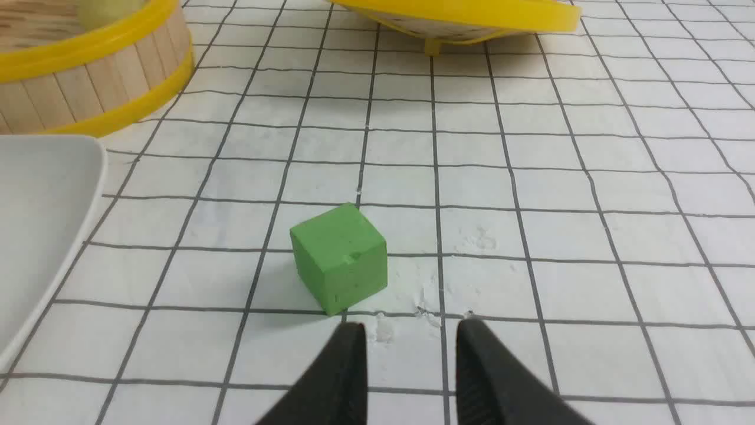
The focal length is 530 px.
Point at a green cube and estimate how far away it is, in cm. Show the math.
Pixel: (338, 257)
Endpoints: (320, 214), (363, 300)
Size in pixels = sqrt((363 - 320)^2 + (300 - 214)^2) = 96 px
Actual size: about 4.8 cm
Distance = focal length * actual size / size in pixels = 530 * 4.8 / 96 = 26.5 cm
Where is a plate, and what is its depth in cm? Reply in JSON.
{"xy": [41, 224], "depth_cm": 30.2}
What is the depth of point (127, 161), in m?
0.36
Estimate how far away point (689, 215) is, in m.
0.32
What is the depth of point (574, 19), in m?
0.39
